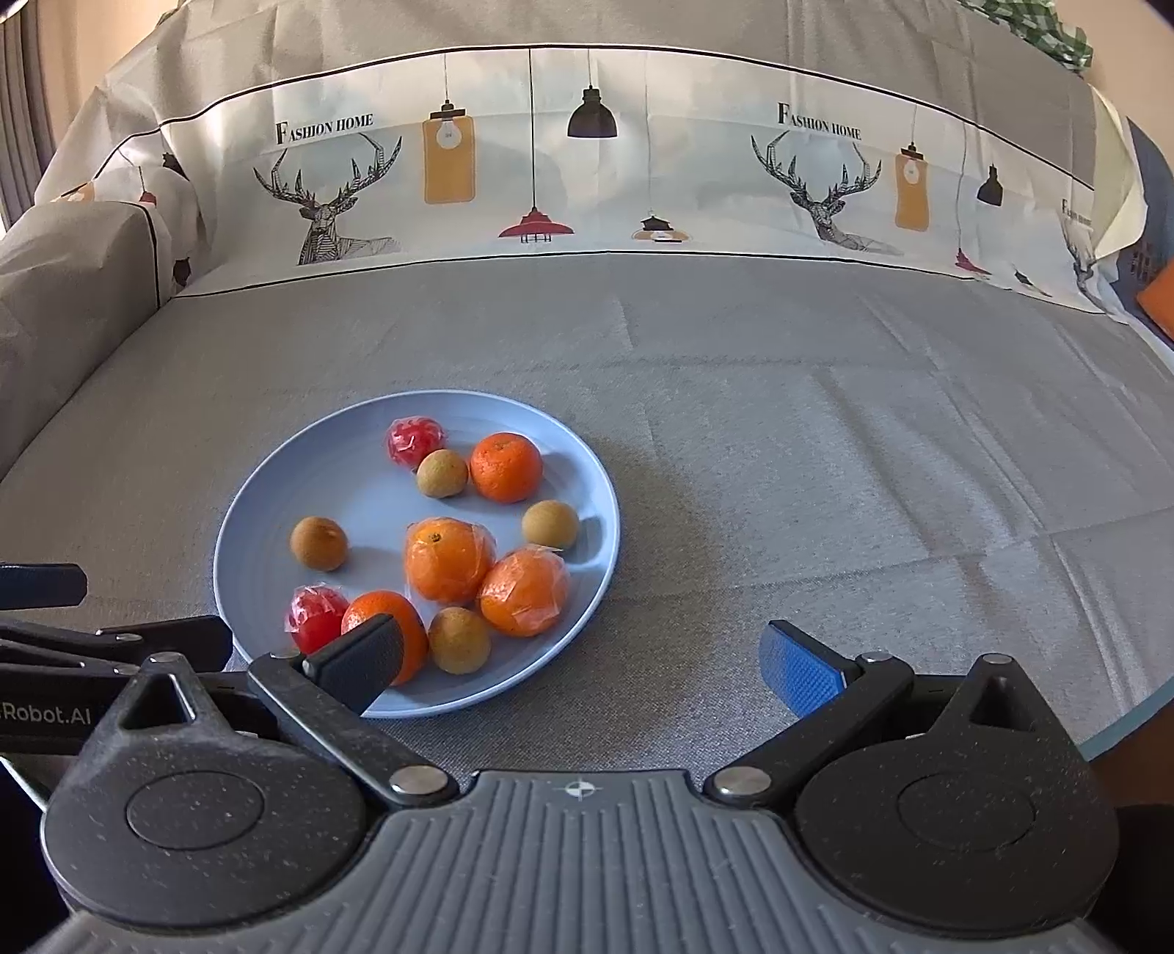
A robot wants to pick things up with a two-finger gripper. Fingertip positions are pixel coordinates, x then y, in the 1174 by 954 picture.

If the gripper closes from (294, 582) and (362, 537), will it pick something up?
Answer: Yes

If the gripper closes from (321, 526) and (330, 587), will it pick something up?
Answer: Yes

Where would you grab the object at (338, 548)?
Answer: [[288, 569], [363, 539]]

